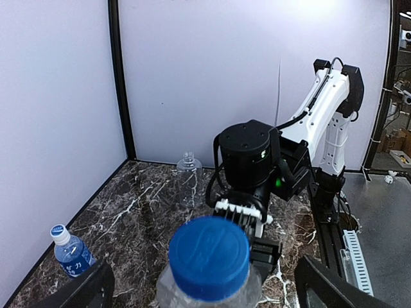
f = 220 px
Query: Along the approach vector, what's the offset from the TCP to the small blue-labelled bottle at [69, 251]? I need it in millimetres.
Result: Something like 148 mm.
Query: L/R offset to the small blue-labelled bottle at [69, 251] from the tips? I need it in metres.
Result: About 0.226 m to the left, I think.
